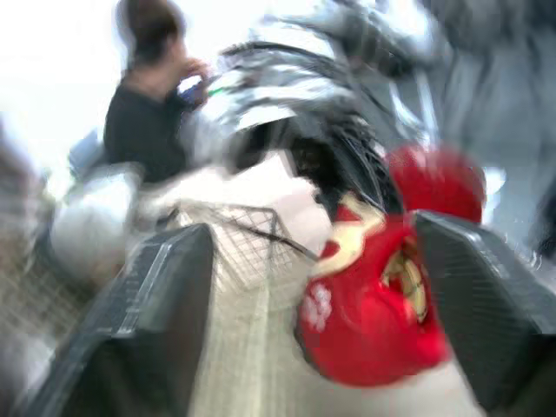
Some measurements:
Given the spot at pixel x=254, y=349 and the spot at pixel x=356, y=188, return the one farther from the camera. the spot at pixel x=254, y=349
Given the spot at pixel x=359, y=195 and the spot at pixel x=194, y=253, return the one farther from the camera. the spot at pixel x=359, y=195
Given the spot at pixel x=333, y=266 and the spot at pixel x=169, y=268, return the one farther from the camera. the spot at pixel x=333, y=266
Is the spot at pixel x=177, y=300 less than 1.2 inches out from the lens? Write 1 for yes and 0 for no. 0
